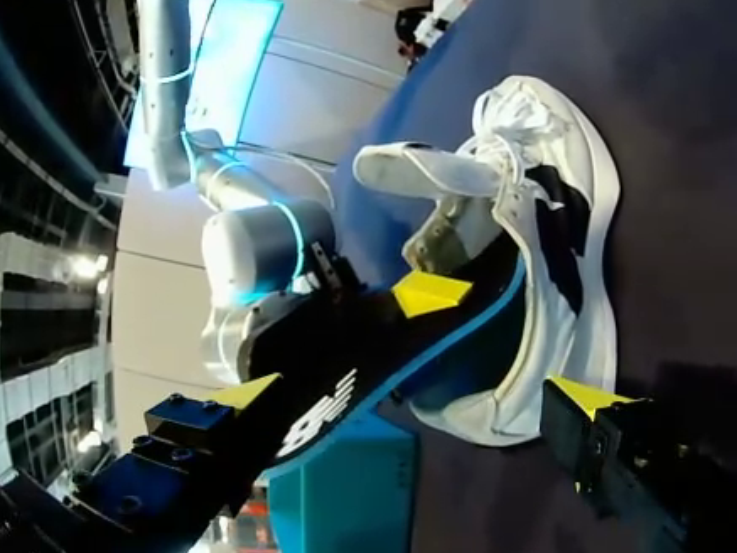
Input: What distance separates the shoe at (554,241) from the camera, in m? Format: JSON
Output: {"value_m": 0.181}
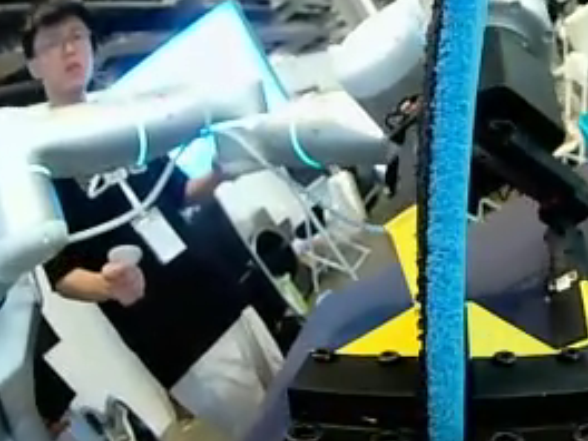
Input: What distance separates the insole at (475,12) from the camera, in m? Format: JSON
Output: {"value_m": 0.055}
